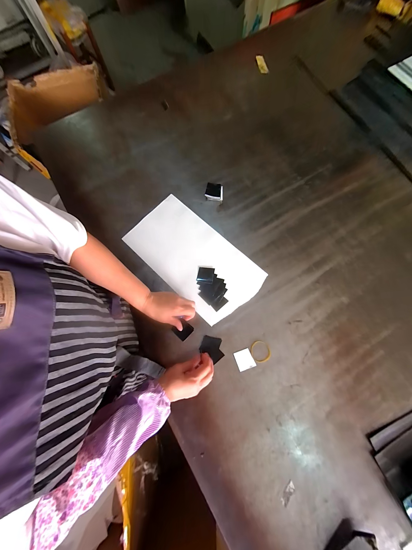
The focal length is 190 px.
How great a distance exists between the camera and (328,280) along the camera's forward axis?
51.3 cm

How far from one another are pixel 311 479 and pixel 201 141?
98.2 centimetres

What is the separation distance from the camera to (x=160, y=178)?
59.8cm

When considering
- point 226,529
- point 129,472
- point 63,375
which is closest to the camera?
point 63,375

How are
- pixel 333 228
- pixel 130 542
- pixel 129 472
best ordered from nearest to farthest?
pixel 333 228
pixel 130 542
pixel 129 472

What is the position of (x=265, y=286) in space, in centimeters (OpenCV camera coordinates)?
(16.3, 3.1, 51.2)

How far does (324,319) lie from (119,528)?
1164 mm

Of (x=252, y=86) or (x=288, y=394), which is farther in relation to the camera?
(x=252, y=86)

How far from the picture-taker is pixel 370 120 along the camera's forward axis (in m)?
0.664

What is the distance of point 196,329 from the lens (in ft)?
1.592

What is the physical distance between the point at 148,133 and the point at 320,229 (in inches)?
26.55

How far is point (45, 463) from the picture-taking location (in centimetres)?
19.1

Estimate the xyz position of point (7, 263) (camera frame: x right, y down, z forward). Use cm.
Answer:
(-19.8, -1.2, 18.5)

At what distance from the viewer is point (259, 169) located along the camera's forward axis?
0.604 m

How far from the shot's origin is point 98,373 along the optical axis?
28.2 cm

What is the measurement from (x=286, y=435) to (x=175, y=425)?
0.847 feet

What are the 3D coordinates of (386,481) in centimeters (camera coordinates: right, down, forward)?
(38.9, 44.3, 40.0)

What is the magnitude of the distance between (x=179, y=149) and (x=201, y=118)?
18.6 centimetres

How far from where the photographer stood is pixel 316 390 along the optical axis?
0.449 m

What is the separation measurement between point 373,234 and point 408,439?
0.507m

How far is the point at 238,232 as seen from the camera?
558 mm

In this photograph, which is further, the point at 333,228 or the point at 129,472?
the point at 129,472
